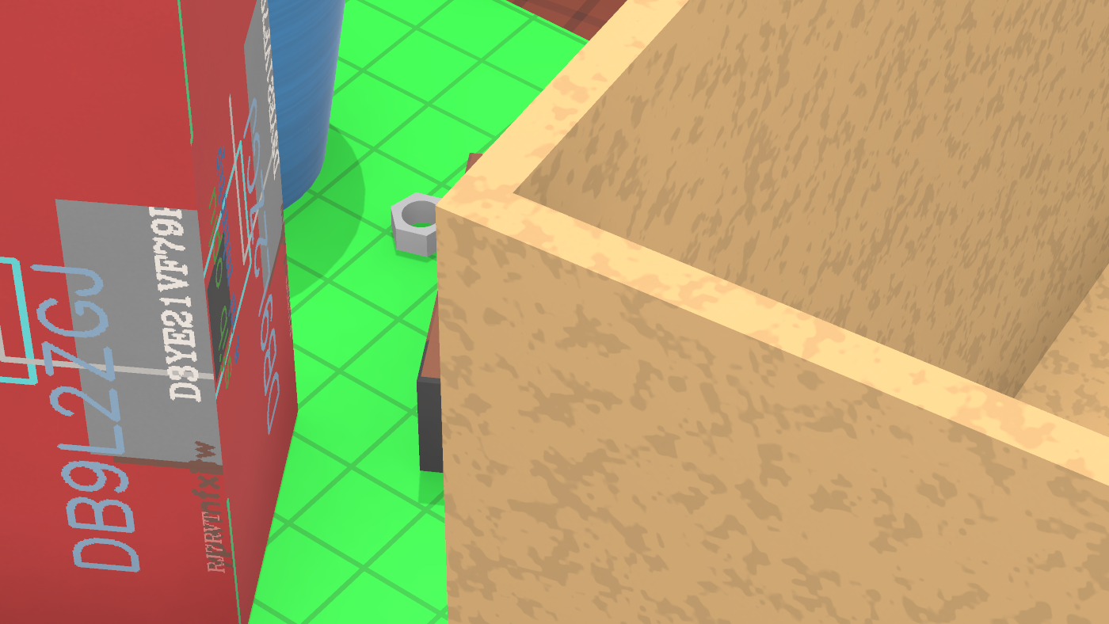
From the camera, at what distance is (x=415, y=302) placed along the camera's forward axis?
0.729 meters

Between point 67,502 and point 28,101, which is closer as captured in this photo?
point 28,101

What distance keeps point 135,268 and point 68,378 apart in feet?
0.109

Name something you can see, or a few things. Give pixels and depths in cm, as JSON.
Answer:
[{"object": "nut", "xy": [411, 215], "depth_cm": 74.5}]

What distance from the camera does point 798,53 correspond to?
50.6cm

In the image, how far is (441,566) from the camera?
0.673 meters

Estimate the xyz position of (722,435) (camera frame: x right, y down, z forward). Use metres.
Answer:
(0.022, 0.016, 0.425)

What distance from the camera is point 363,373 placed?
713 mm

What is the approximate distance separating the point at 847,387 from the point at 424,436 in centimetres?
28.5

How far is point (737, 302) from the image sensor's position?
0.415 meters

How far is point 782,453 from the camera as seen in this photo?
42.1 cm

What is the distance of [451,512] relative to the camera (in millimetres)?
468

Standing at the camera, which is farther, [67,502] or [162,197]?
[67,502]

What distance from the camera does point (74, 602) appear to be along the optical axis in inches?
25.61

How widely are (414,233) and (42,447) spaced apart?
140 mm

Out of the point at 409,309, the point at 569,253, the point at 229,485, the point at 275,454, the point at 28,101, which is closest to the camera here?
the point at 569,253

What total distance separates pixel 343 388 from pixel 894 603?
29.7 cm

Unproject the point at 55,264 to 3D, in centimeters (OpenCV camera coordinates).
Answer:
(-8.9, -0.8, 58.5)
